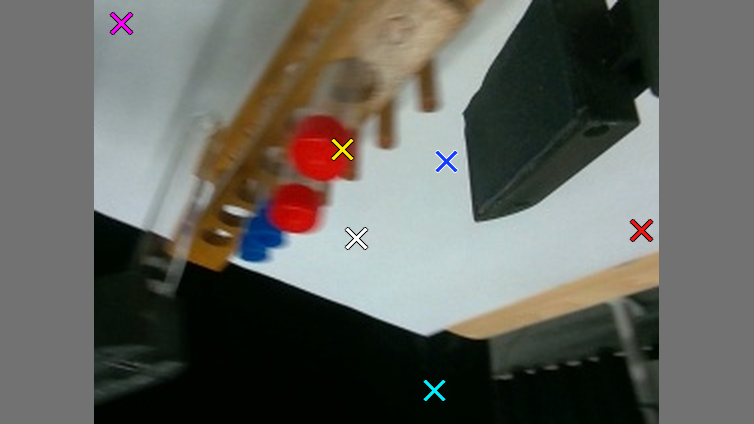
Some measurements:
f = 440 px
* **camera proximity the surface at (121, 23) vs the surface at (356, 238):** The surface at (121, 23)
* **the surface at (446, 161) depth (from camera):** 33 cm
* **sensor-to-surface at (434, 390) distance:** 140 cm
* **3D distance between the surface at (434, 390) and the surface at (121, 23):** 138 cm
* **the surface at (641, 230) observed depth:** 38 cm
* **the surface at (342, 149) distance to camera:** 14 cm
